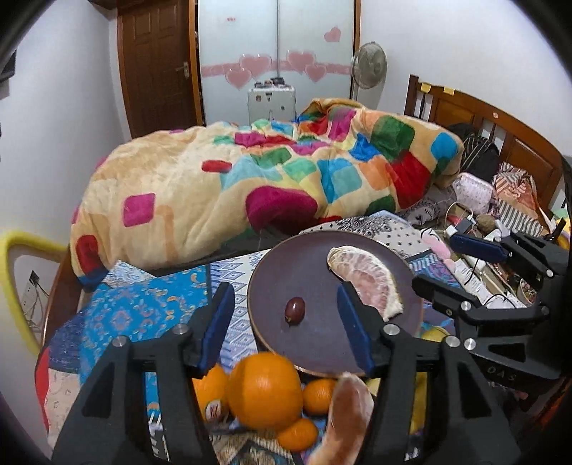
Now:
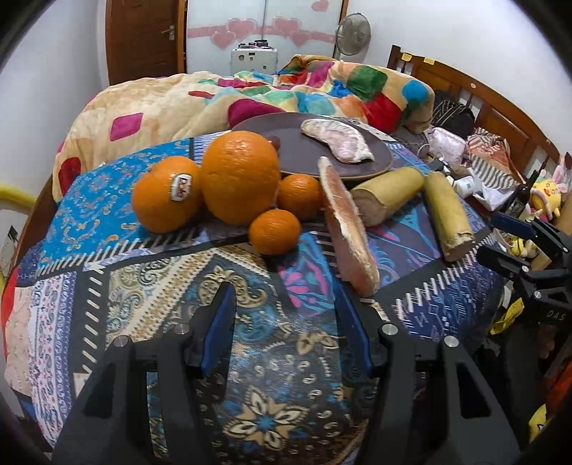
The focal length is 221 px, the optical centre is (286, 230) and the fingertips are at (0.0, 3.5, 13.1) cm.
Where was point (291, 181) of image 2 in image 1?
[316, 391]
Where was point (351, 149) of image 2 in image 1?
[381, 306]
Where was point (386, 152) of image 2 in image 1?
[417, 300]
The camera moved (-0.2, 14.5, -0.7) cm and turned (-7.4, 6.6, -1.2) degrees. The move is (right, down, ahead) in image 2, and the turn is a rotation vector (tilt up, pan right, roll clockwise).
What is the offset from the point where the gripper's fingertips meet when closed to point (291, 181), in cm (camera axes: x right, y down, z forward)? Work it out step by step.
In image 1: (316, 391)
Lens distortion: too large to triangulate
Depth by eye ≈ 15.7 cm
Right of the camera = (x - centre x) · depth / focal length = (291 - 286) · 15.7 / 221 = 0.4 cm
Down from the camera = (y - centre y) · depth / focal length = (181 - 230) · 15.7 / 221 = -3.5 cm
From the fingertips = (right, down, depth) - fingertips = (0.4, -3.5, 15.7) - (0.0, 3.5, 13.1) = (0.4, -7.0, 2.6) cm
Between the fingers? no
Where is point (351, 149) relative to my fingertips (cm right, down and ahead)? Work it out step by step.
In image 1: (381, 306)
Lens distortion: too large to triangulate
Depth by eye ≈ 23.1 cm
Right of the camera ≈ 7.4 cm
Down from the camera ≈ -9.2 cm
From the fingertips = (right, down, depth) - fingertips = (7.4, -9.2, 23.1) - (0.0, 3.5, 13.1) = (7.4, -12.7, 10.0) cm
Between the fingers? no
